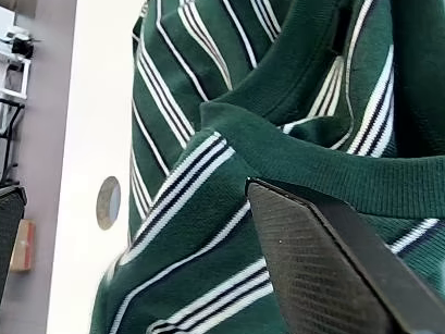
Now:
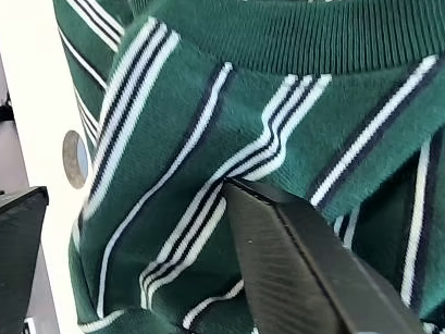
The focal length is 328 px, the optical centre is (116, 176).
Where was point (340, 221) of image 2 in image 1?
hidden
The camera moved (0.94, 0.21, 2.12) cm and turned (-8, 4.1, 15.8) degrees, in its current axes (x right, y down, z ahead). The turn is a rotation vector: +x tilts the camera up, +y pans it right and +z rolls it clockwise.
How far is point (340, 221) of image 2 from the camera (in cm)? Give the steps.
Same point in image 1: hidden, so can't triangulate
Depth by eye ≈ 9.3 cm
